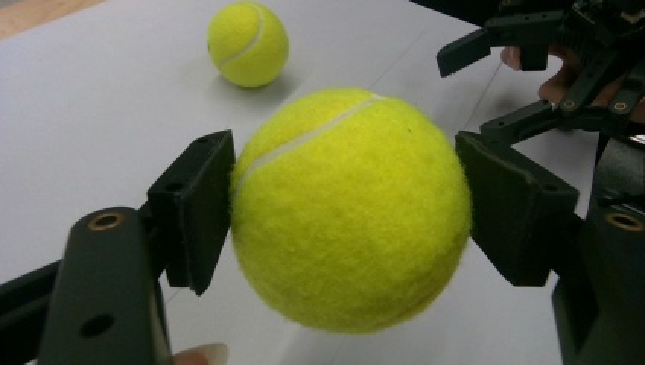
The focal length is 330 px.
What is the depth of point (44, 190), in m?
0.217
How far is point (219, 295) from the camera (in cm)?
18.8
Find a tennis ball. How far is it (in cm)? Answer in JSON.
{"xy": [350, 195], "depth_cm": 7.5}
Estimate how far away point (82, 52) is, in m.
0.305
